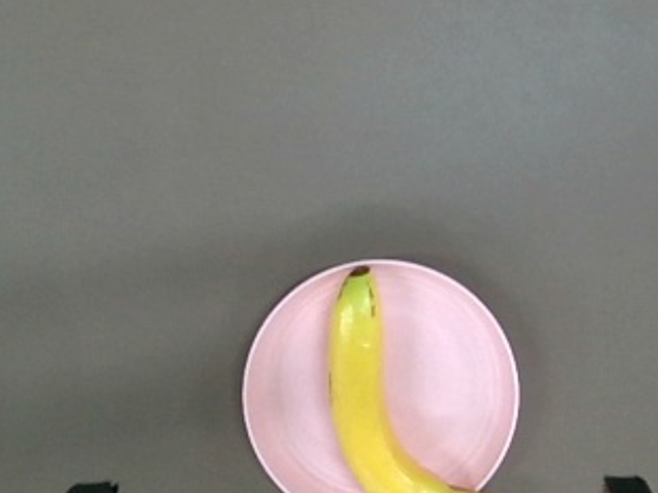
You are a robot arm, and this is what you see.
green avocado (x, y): not in the image
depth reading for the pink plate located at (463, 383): 60.4 centimeters
